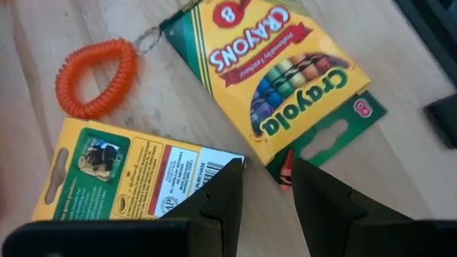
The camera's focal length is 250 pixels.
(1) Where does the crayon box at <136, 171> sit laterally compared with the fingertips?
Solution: left 68 mm
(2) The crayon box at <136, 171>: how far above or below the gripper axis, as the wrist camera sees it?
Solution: down 14 mm
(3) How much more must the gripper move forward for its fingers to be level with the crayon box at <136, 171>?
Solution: 19 mm
